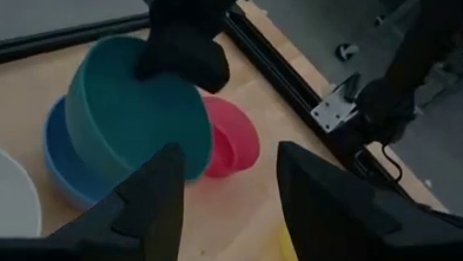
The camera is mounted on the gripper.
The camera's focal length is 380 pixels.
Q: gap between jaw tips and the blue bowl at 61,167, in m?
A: 0.289 m.
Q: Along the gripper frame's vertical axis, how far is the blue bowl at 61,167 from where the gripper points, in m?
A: Down 0.131 m.
